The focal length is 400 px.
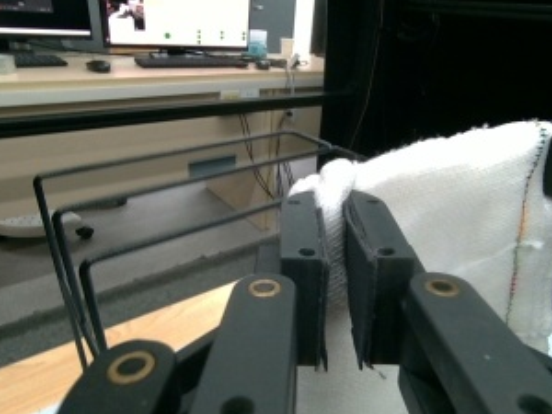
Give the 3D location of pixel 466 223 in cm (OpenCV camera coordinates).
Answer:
(6.3, 0.5, 13.0)

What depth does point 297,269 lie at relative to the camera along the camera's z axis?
7.8cm

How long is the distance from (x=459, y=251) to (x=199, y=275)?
59.52 inches

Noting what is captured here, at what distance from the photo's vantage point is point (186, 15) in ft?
5.284

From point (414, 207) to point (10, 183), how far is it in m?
1.393

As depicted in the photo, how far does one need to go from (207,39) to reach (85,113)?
89.6cm

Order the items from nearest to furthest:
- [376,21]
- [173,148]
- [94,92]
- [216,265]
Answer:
1. [94,92]
2. [376,21]
3. [173,148]
4. [216,265]

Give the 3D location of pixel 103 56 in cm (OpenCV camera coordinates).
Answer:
(-67.5, -59.3, 157.8)

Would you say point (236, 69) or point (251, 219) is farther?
point (251, 219)

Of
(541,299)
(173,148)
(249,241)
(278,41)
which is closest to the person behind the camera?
(541,299)

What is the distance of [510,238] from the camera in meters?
0.143

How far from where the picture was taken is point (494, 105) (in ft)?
4.086

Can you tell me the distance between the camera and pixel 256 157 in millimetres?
1700

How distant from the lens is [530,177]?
0.463 feet

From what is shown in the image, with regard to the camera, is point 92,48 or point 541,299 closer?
point 541,299

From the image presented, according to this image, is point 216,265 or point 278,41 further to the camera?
point 278,41

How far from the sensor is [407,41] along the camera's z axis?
140.6 cm

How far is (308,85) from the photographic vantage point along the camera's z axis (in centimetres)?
169.1

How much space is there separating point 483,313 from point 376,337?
0.081ft

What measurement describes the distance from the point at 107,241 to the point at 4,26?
2.845 ft

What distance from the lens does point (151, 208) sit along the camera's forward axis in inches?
79.52

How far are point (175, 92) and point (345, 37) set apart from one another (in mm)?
617

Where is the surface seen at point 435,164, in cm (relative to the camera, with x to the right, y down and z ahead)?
(4.8, -1.3, 11.9)
